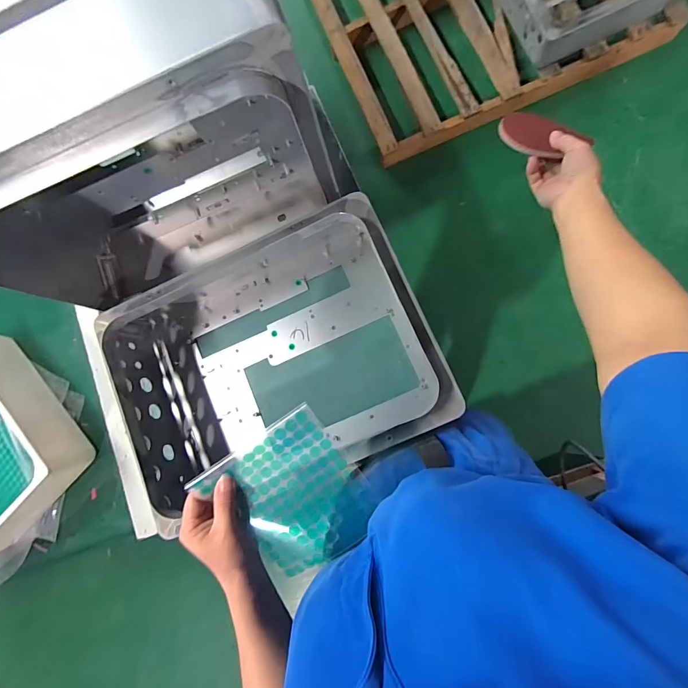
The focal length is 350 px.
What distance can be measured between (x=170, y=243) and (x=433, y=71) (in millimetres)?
1243

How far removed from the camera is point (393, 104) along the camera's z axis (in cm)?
140.5

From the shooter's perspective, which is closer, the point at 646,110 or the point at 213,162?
the point at 213,162

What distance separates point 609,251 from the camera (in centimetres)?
33.6

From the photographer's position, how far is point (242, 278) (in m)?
0.623

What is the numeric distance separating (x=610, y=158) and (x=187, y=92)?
1.426 meters

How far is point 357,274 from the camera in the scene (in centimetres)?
60.1

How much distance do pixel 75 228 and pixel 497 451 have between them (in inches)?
28.35

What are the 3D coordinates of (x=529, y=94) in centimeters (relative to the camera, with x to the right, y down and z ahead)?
(64.6, -86.6, 120.9)

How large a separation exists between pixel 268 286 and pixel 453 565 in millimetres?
513

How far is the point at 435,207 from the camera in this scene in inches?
52.18

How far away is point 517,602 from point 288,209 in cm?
62.0

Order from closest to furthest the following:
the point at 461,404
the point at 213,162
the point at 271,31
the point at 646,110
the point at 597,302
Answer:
the point at 271,31 < the point at 597,302 < the point at 461,404 < the point at 213,162 < the point at 646,110

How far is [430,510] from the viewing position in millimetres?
254

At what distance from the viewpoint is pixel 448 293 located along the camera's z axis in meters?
1.319

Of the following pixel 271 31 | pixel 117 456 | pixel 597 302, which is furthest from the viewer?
pixel 117 456

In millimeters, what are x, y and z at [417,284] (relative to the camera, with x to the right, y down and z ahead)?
(282, -225, 1336)

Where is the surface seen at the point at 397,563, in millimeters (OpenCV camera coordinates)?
(36, 147, 235)

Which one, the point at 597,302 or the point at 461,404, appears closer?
the point at 597,302

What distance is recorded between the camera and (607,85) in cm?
128.8

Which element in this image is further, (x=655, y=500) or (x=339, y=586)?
(x=339, y=586)

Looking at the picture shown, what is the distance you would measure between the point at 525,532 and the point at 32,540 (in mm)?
822

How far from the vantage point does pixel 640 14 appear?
1124 millimetres
